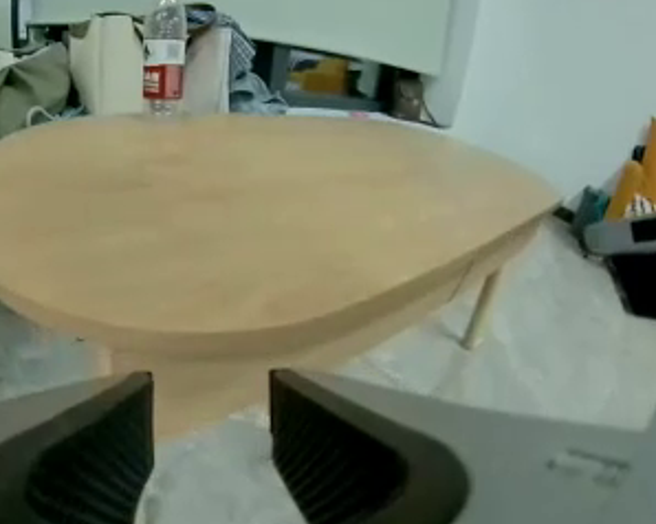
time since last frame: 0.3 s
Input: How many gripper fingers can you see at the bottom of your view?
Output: I can see two gripper fingers.
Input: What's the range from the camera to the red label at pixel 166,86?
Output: 39.2 cm
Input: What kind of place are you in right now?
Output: Indoors, in a room with pale walls
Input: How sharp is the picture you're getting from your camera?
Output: Somewhat blurry and soft
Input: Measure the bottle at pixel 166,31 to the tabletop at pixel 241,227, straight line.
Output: 35.7 cm
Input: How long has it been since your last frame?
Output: It has been 0.3 seconds since my last frame.
